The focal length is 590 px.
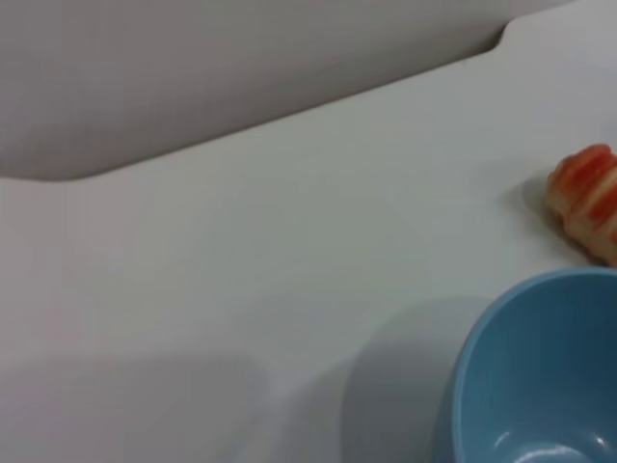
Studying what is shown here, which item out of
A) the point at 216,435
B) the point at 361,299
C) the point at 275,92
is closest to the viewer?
the point at 216,435

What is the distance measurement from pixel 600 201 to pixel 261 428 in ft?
0.667

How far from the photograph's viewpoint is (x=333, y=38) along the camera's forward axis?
1.159 feet

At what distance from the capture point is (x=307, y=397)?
24.1 centimetres

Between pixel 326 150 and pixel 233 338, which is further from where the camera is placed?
pixel 326 150

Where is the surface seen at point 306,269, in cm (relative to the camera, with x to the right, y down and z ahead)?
(0.2, 1.7, 27.9)

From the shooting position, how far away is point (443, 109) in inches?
14.70

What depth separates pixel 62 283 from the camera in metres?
0.252

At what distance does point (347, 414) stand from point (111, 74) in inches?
7.48

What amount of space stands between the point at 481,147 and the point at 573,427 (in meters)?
0.177

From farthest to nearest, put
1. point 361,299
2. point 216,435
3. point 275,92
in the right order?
1. point 275,92
2. point 361,299
3. point 216,435

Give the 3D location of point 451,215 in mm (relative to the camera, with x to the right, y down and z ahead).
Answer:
(81, -10, 319)

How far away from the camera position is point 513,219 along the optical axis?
12.84 inches

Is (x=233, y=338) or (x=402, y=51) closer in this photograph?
(x=233, y=338)

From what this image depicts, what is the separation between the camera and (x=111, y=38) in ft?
0.879

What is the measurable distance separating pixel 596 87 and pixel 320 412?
32.6 centimetres

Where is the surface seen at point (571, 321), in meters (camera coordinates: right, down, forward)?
(0.099, 0.032, 0.218)

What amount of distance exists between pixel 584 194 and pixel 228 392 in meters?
0.205

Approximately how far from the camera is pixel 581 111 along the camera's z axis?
401mm

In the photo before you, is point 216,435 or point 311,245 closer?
point 216,435

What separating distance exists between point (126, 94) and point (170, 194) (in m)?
0.056

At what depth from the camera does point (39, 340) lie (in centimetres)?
23.5

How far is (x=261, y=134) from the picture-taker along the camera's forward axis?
329mm
